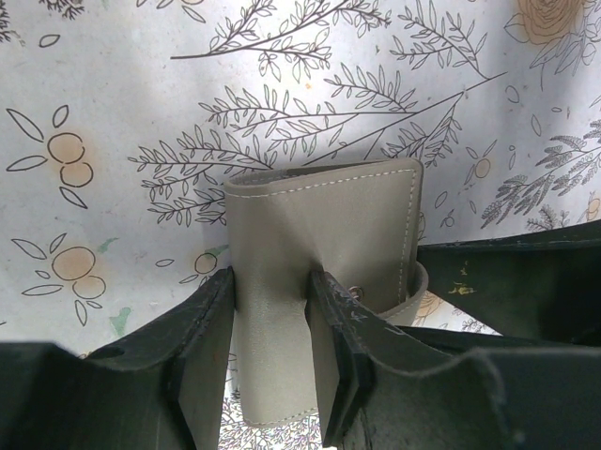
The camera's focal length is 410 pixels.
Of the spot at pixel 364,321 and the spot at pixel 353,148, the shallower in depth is the spot at pixel 364,321.
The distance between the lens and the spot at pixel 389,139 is 6 inches.
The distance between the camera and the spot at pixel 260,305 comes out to 6 inches.
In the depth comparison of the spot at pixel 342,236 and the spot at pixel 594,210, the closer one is the spot at pixel 342,236.
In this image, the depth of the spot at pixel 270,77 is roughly 5 inches.
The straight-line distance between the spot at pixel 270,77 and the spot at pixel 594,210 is 8 inches.
